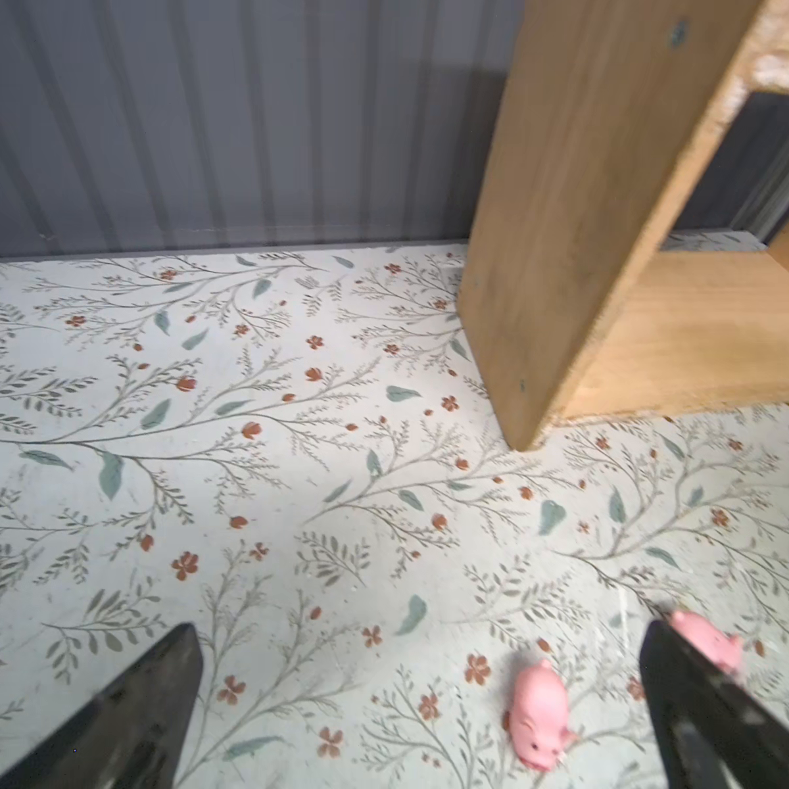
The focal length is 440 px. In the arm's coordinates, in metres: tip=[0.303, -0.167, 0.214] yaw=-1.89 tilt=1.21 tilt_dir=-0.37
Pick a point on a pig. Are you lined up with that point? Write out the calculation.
Pig: pixel (540, 714)
Where the gripper would land if lowered straight down: (371, 762)
Offset right in the image ≈ 0.091 m
Offset up in the image ≈ 0.017 m
Image right, in the arm's axes = (cos(yaw), sin(yaw)) = (cos(-1.89), sin(-1.89)) = (-0.314, -0.949)
Image up, in the arm's axes = (-sin(yaw), cos(yaw)) = (0.949, -0.314)
Move = offset right × image right + offset up × image up = 0.091 × (-0.314, -0.949) + 0.017 × (0.949, -0.314) = (-0.012, -0.092) m
New position = tip + move = (0.303, -0.167) + (-0.012, -0.092) = (0.291, -0.259) m
Distance to move = √((-0.012)² + (-0.092)²) = 0.093 m
Lined up (within 0.02 m)? 0.093 ≥ 0.02, so no
